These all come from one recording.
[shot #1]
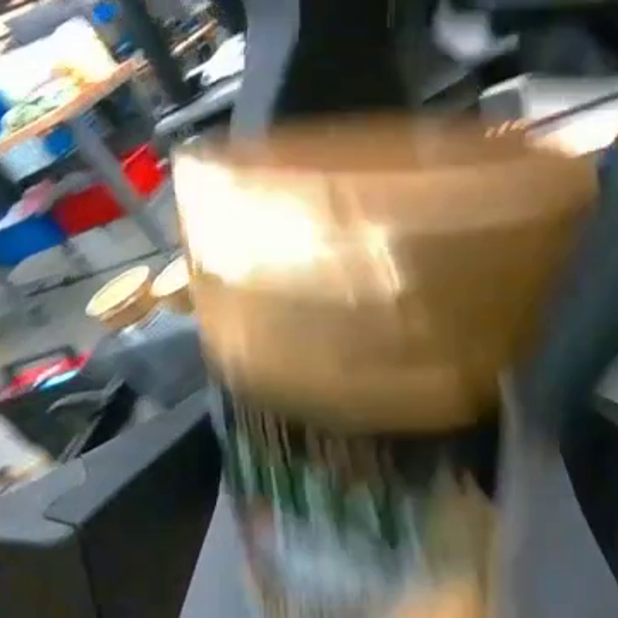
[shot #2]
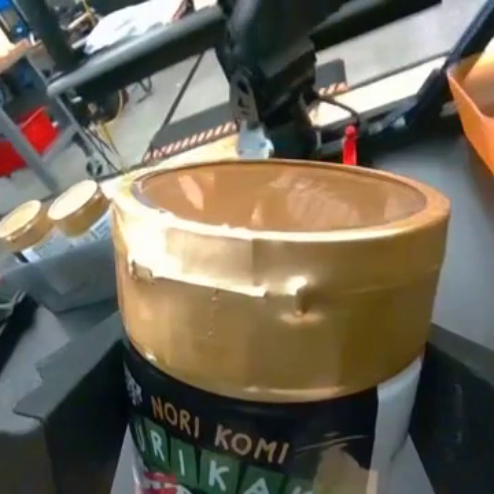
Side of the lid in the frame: left.
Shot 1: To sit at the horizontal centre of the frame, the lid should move right.
